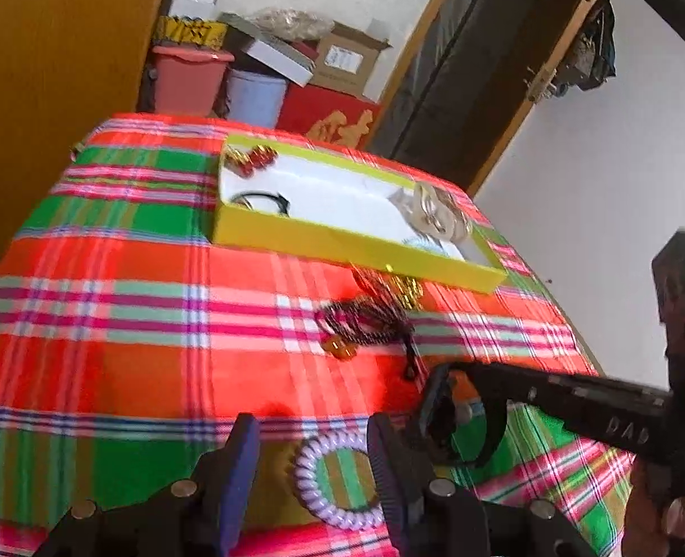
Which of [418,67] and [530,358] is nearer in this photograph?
[530,358]

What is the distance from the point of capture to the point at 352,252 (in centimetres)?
26.4

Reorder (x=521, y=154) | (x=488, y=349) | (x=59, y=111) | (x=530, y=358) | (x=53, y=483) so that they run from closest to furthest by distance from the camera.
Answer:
(x=53, y=483) → (x=488, y=349) → (x=530, y=358) → (x=59, y=111) → (x=521, y=154)

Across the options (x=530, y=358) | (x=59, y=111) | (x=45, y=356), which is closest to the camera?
(x=45, y=356)

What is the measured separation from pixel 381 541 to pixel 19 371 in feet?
0.64

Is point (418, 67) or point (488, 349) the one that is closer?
point (488, 349)

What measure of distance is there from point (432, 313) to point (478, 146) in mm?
2009

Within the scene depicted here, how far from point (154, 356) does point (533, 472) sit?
10.08 inches

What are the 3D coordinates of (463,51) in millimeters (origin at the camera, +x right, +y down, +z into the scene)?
(703, -1327, 1588)

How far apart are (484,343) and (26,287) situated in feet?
1.11

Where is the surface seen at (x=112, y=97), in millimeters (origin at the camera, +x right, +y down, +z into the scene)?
(-441, -387, 513)

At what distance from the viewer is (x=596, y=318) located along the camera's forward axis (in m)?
1.47

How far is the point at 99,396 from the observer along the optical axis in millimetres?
123

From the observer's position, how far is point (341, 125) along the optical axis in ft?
4.06

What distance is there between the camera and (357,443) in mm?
159

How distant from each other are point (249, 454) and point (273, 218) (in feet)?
0.54

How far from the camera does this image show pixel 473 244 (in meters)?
0.38

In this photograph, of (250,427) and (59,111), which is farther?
(59,111)

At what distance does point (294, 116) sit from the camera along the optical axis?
111.2cm

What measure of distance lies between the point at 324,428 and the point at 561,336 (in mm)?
346

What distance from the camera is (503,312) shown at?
0.34 meters

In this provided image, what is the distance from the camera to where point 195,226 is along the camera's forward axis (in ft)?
0.78

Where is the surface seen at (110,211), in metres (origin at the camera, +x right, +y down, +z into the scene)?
(-0.171, -0.057, 0.214)
